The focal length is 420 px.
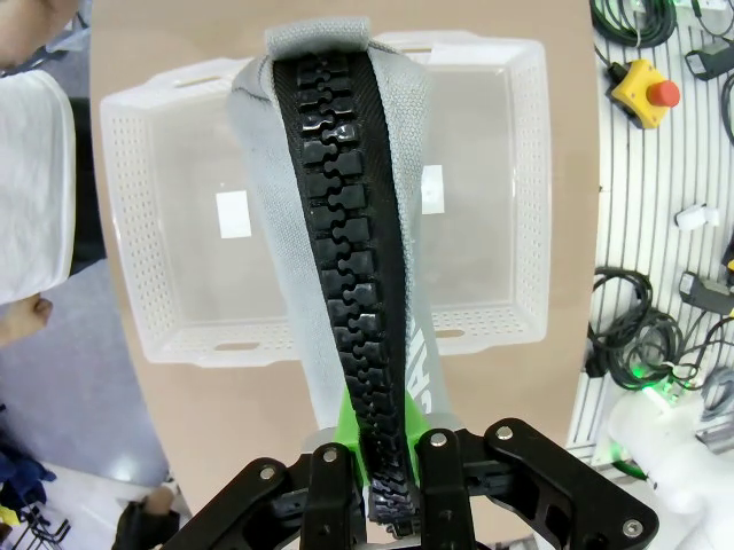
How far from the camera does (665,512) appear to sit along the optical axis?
0.436 m

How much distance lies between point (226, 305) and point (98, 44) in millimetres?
375

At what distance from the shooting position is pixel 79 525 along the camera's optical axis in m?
1.718

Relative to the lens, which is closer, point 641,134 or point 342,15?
point 342,15

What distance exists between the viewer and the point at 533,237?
1.239ft

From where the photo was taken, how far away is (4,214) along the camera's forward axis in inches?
16.80

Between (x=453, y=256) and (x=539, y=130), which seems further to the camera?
(x=453, y=256)

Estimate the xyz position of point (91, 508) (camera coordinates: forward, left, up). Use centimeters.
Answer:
(166.8, 143.9, -120.3)

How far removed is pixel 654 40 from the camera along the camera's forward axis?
17.05 inches

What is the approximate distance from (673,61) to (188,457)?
38.28 inches

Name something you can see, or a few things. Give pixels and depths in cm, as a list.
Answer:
- pouch (344, 228): 10.0 cm

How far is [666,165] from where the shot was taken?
51.4cm

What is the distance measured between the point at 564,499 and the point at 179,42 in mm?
516

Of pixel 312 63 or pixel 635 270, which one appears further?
pixel 635 270

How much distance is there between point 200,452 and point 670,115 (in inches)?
34.69

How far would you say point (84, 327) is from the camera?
53.58 inches

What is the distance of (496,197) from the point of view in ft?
1.420

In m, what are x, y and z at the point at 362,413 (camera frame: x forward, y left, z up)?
(0.120, -0.001, -0.038)
